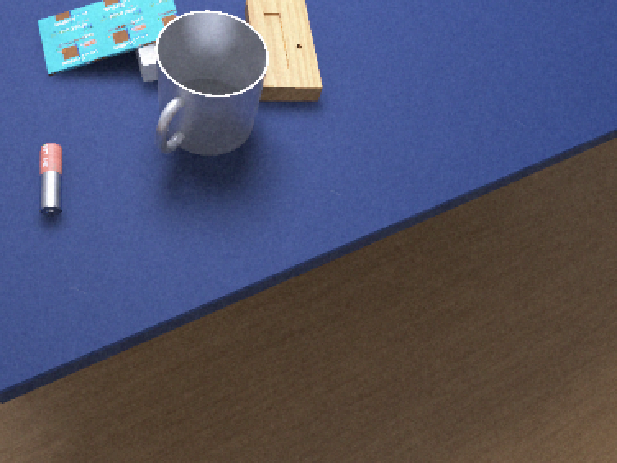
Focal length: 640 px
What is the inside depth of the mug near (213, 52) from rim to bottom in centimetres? 9
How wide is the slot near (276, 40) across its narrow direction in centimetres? 2
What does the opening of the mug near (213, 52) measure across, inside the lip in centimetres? 10
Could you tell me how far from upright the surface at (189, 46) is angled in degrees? 2
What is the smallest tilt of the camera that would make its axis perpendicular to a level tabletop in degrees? 29
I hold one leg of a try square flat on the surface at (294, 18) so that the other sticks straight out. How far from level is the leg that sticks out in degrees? 90
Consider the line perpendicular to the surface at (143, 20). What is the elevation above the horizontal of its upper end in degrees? 73
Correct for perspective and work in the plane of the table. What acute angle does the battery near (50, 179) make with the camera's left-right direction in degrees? 80
